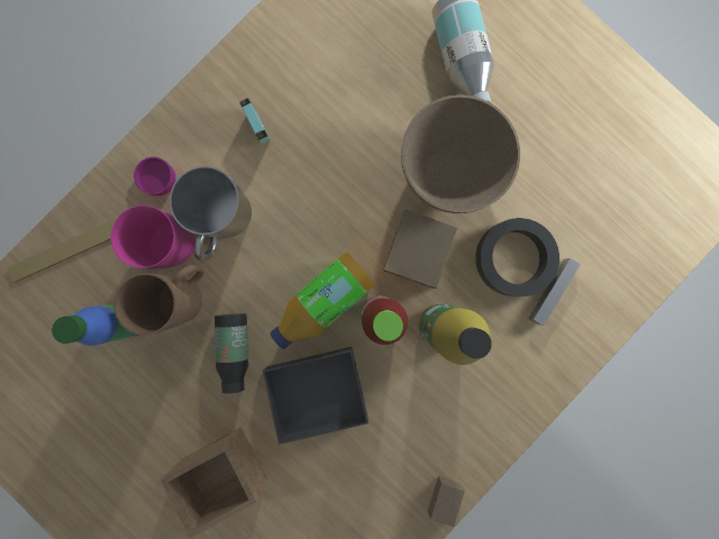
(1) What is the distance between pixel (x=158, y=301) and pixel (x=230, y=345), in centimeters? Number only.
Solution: 13
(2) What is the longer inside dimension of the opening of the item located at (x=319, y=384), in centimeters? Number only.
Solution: 12
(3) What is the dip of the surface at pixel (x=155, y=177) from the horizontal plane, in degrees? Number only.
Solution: 0
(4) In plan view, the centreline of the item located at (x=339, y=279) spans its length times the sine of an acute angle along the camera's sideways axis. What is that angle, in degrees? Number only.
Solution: 47
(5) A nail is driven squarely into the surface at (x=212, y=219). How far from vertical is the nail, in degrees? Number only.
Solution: 0
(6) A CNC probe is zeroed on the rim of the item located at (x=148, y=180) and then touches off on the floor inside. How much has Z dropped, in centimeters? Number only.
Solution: 1
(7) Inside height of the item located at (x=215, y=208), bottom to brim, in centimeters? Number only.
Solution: 8
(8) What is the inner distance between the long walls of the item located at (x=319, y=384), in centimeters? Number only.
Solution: 10
